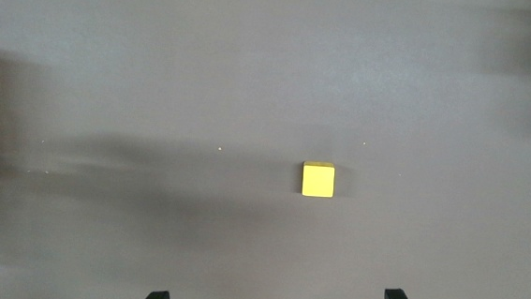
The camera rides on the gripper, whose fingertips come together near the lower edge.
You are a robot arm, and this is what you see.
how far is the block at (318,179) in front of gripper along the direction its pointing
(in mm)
413 millimeters.
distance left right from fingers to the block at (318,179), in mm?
Right by 41 millimeters.
